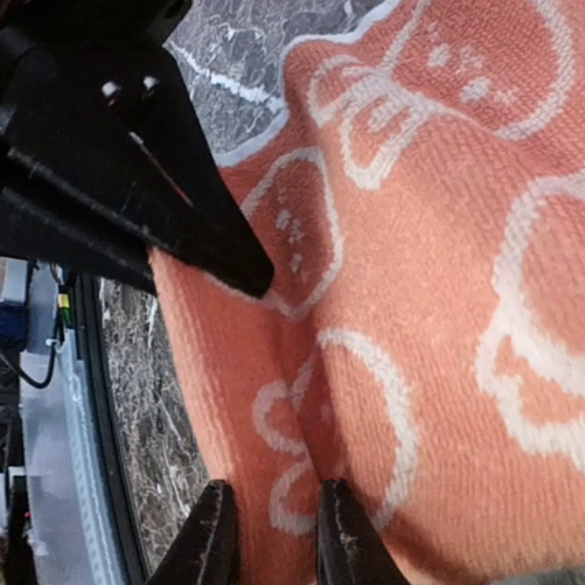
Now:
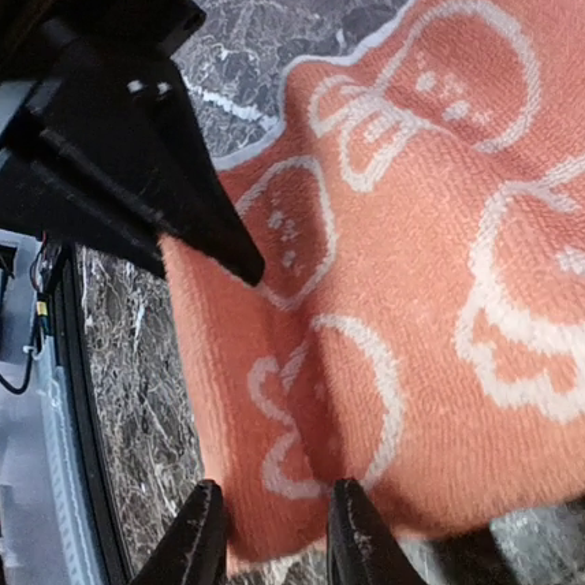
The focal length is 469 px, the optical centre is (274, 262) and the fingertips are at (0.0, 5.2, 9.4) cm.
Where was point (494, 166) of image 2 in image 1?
[521, 157]
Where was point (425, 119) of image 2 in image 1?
[439, 102]
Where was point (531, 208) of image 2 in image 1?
[568, 213]
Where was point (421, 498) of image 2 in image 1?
[435, 546]
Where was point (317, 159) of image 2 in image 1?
[321, 151]
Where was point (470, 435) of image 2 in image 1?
[492, 481]
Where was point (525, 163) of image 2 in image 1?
[559, 151]
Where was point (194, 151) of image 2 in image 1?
[191, 147]
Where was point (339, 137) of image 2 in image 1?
[341, 126]
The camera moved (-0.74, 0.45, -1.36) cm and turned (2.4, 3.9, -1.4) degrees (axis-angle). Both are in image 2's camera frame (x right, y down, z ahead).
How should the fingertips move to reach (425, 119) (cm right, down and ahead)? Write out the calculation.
Match in image 1: (439, 102)
Lens distortion: too large to triangulate
Depth by eye ≈ 10.2 cm
Right of the camera ≈ 3.5 cm
Down from the camera ≈ -3.3 cm
From the fingertips = (right, down, depth) − fingertips = (3.5, -3.3, 10.2) − (0.0, 5.2, 9.4) = (3.5, -8.5, 0.8) cm
Is that point where the fingertips would close? no
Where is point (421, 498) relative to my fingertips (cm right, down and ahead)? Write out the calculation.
Match in image 1: (435, 546)
Lens distortion: too large to triangulate
Depth by eye ≈ 8.2 cm
Right of the camera ≈ 2.9 cm
Down from the camera ≈ 4.7 cm
From the fingertips = (right, down, depth) − fingertips = (2.9, 4.7, 8.2) − (0.0, 5.2, 9.4) = (2.9, -0.5, -1.2) cm
Is that point where the fingertips would close? maybe
